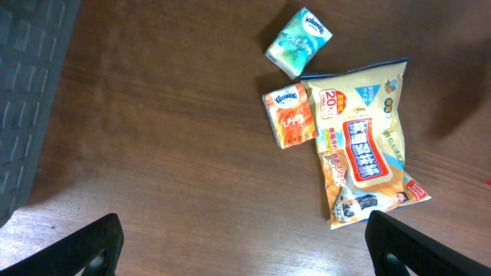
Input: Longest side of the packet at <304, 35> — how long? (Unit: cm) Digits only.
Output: 7.6
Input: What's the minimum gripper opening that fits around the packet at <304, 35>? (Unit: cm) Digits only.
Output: 5.2
